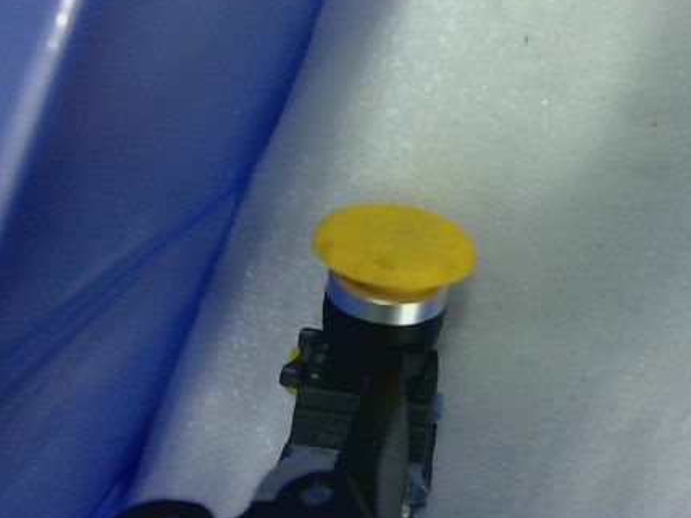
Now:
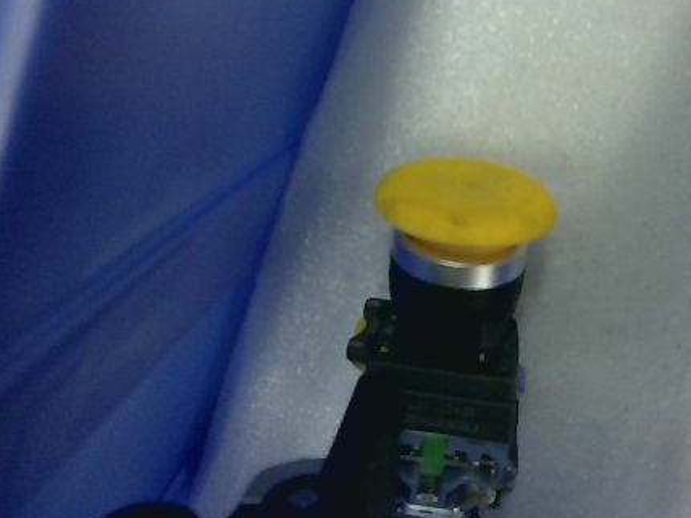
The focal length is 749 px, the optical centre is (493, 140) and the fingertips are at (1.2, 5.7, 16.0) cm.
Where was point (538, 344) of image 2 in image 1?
[456, 374]
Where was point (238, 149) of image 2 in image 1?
[194, 196]
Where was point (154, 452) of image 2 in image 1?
[97, 465]
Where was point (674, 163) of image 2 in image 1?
[584, 216]
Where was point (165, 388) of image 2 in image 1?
[115, 407]
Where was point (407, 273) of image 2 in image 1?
[338, 309]
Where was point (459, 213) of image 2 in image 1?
[387, 257]
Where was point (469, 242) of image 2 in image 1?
[394, 284]
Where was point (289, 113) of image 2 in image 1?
[239, 158]
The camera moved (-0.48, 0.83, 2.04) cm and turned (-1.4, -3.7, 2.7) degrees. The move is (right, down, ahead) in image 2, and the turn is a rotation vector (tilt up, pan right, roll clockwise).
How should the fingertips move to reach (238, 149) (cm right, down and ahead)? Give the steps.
Same point in image 1: (194, 196)
Lens distortion: small
With the camera's turn undone = (194, 196) rotated by (1.4, 3.7, -2.7) degrees = (252, 189)
Disparity in y = 189 - 149 = 40 px
Pixels from centre = 189 - 140 = 49 px
Depth = (focal length × move down - pixels from centre × move ahead) / disparity = (749 × 0.83 - 49 × 2.04) / 40 = (621.67 - 99.96) / 40 = 521.71 / 40 = 13.0 cm
Right of the camera = (x - centre x) × depth / focal length = (238 - 493) × 13.0 / 749 = -4.4 cm
Down from the camera = (y - centre y) × depth / focal length = (149 - 140) × 13.0 / 749 = 0.2 cm
Offset = (right, down, depth) - fingertips = (-4.4, 0.2, 13.0) - (1.2, 5.7, 16.0) = (-5.6, -5.5, -3.0) cm
Between the fingers? no
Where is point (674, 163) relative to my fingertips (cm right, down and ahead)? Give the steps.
Same point in image 1: (584, 216)
Lens distortion: small
With the camera's turn undone = (584, 216) rotated by (1.4, 3.7, -2.7) degrees = (636, 193)
Disparity in x = 636 - 674 = -38 px
Pixels from centre = 636 - 493 = 143 px
Depth = (focal length × move right - pixels from centre × move ahead) / disparity = (749 × (-0.48) - 143 × 2.04) / (-38) = (-359.52 - 291.72) / (-38) = -651.24 / (-38) = 17.1 cm
Right of the camera = (x - centre x) × depth / focal length = (674 - 493) × 17.1 / 749 = 4.1 cm
Down from the camera = (y - centre y) × depth / focal length = (163 - 140) × 17.1 / 749 = 0.5 cm
Offset = (right, down, depth) - fingertips = (4.1, 0.5, 17.1) - (1.2, 5.7, 16.0) = (2.9, -5.2, 1.1) cm
Between the fingers? no
